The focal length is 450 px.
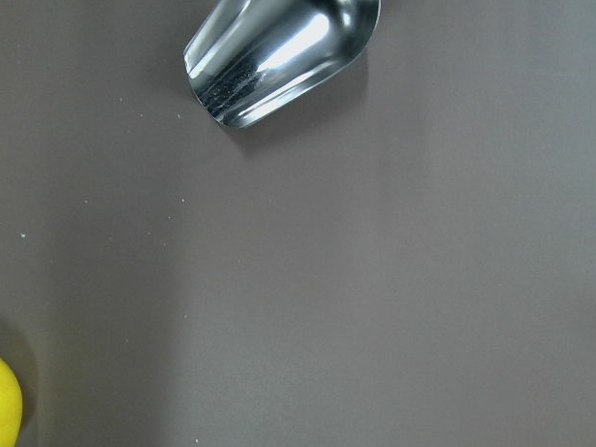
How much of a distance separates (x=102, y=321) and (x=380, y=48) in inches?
11.53

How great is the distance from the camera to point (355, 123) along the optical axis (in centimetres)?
34.1

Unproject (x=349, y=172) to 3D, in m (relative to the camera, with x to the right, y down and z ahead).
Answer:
(0.039, -0.039, 0.342)

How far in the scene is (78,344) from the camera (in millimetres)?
333

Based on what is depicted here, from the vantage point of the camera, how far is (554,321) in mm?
353

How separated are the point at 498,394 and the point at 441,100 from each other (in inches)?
9.21

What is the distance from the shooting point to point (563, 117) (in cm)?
35.0

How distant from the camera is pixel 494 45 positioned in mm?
346

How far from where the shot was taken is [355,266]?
343 mm

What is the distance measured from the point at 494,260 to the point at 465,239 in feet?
0.094

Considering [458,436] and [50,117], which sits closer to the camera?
[50,117]

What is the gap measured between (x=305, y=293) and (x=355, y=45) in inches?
7.21

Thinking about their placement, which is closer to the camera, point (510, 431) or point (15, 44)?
point (15, 44)

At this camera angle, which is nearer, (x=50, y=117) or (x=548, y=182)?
(x=50, y=117)

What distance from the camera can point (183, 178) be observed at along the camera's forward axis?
0.335 m

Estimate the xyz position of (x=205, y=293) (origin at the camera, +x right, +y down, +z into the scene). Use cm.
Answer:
(-6.9, 5.2, 33.8)

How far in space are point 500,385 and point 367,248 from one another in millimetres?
151

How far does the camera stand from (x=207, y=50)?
31.5 cm

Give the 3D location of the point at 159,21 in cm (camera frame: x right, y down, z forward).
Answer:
(-10.3, -15.0, 33.2)

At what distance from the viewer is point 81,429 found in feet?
1.098

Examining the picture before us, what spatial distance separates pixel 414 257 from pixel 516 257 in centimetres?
8.1
